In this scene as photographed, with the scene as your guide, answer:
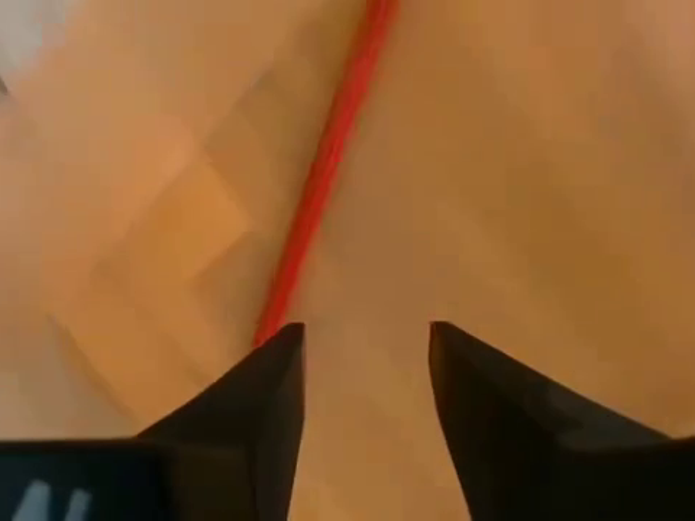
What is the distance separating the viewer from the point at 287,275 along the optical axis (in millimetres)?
154

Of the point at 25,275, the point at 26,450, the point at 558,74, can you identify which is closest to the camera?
the point at 26,450

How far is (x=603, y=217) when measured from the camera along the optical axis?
0.14 meters

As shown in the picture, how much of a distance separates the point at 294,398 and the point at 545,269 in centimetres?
9.1

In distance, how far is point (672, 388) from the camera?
0.464 feet

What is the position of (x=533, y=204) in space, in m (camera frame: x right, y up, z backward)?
(0.054, 0.016, -0.138)

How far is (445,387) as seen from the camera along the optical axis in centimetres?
9.5

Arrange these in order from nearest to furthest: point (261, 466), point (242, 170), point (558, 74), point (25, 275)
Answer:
point (261, 466)
point (558, 74)
point (242, 170)
point (25, 275)

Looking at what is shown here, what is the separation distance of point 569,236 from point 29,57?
0.19m

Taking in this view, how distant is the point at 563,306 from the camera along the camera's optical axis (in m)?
0.14

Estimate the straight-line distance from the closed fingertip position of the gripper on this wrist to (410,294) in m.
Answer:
0.04

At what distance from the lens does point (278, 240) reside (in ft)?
0.51

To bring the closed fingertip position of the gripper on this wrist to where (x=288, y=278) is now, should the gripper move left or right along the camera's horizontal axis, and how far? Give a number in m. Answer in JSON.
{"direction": "left", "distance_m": 0.025}

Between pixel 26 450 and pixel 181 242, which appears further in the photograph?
pixel 181 242

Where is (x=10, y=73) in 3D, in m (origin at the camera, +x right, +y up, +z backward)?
(-0.120, 0.067, -0.161)

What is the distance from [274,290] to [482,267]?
6.7 centimetres

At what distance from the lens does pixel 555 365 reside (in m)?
0.15

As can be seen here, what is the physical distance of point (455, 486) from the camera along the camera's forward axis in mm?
159

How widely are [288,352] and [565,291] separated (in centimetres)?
9.4

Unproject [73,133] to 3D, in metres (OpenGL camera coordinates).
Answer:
(-0.097, 0.045, -0.160)

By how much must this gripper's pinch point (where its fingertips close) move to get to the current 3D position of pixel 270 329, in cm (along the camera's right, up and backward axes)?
(-3.2, -0.5, -4.9)

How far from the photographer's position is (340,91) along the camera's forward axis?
141 millimetres

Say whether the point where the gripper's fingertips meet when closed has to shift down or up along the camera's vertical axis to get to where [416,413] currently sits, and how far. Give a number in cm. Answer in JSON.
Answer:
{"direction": "down", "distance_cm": 3.2}

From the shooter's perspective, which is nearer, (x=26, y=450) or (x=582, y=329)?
(x=26, y=450)

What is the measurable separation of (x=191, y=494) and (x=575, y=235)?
13.0 centimetres

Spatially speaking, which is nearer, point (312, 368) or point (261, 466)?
point (261, 466)

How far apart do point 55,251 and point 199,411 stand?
0.469ft
